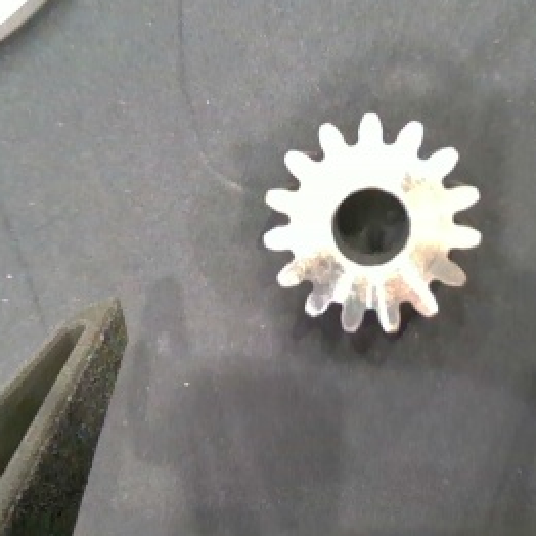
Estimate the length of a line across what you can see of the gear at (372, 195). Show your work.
Real span: about 3.7 cm
Endpoints: (372, 113), (372, 307)
Apparent span = 307 - 113 = 194 px
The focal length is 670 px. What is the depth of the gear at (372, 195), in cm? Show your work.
Distance = focal length * real span / apparent span = 670 * 3.7 / 194 = 12.8 cm
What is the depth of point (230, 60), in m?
0.145
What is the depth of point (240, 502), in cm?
17.6
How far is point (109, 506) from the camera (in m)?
0.181
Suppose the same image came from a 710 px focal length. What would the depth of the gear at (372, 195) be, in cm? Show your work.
Distance = focal length * real span / apparent span = 710 * 3.7 / 194 = 13.5 cm
